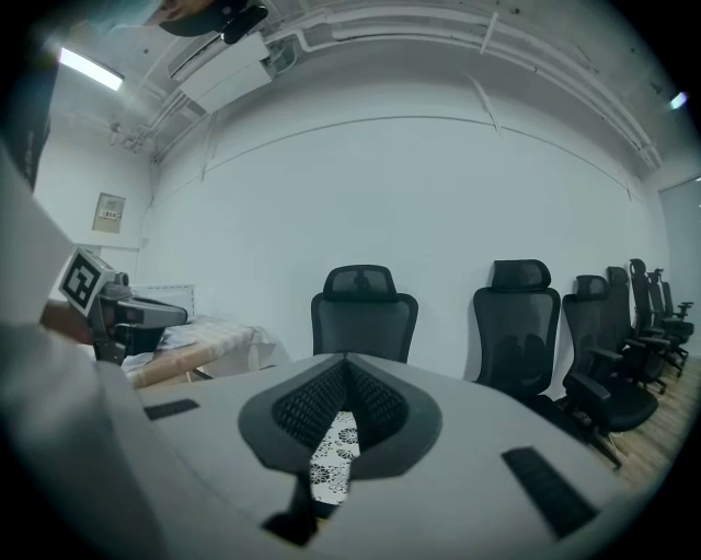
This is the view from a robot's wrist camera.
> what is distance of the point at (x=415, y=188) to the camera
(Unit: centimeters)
81.2 centimeters.
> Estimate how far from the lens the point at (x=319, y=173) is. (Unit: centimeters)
93.3 centimeters.
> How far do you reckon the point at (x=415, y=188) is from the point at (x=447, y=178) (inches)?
7.9 inches.
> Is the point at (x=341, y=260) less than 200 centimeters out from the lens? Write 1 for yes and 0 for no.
1
